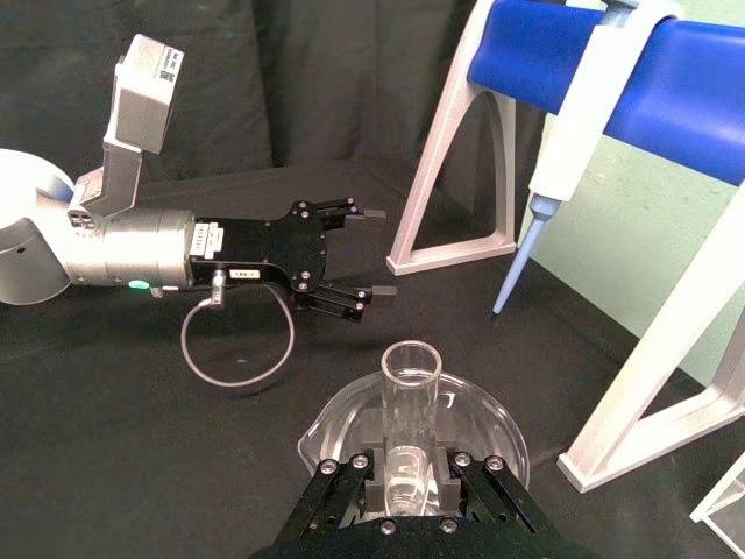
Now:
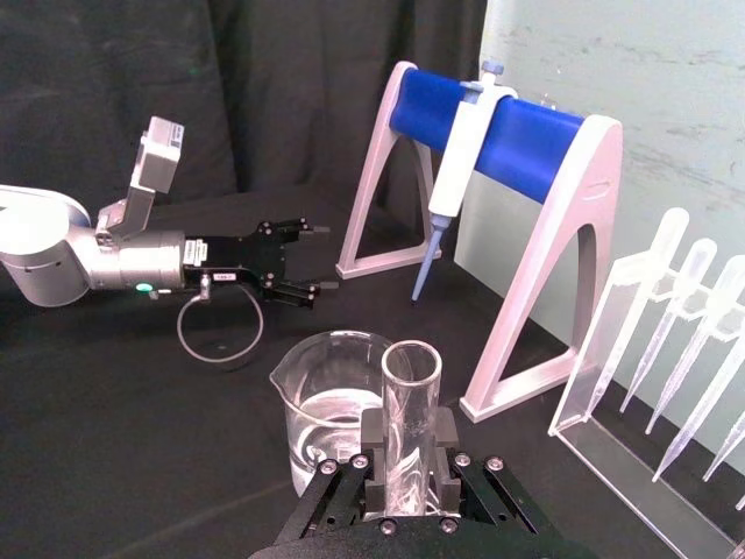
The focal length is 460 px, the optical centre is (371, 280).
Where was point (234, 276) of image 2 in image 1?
[257, 274]
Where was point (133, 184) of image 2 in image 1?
[109, 139]
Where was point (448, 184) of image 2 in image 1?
[562, 154]
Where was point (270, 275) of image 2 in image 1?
[305, 274]
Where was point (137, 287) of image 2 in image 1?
[130, 284]
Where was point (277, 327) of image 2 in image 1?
[312, 342]
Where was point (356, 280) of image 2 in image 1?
[412, 277]
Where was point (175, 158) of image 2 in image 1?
[164, 99]
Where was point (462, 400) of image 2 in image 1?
[563, 457]
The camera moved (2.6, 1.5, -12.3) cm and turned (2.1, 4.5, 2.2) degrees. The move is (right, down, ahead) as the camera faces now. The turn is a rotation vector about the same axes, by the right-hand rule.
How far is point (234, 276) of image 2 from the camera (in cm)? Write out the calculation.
In image 1: (257, 274)
Lens distortion: small
Without the rotation = (257, 274) rotated by (-2.1, -4.5, -2.2) degrees = (218, 296)
Parallax in y = 296 - 276 = 20 px
Pixels from centre = 296 - 280 = 16 px
Depth = (focal length * move down - pixels from centre * move ahead) / parallax = (460 * 1.5 - 16 * (-12.3)) / 20 = (690 - (-196.8)) / 20 = 886.8 / 20 = 44.3 cm
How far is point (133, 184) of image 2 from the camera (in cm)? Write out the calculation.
In image 1: (109, 139)
Lens distortion: small
Without the rotation = (109, 139) rotated by (-2.1, -4.5, -2.2) degrees = (57, 162)
Parallax in x = 57 - 133 = -76 px
Pixels from centre = 57 - 371 = -314 px
Depth = (focal length * move right - pixels from centre * move ahead) / parallax = (460 * 2.6 - (-314) * (-12.3)) / (-76) = (1196 - 3862.2) / (-76) = -2666.2 / (-76) = 35.1 cm
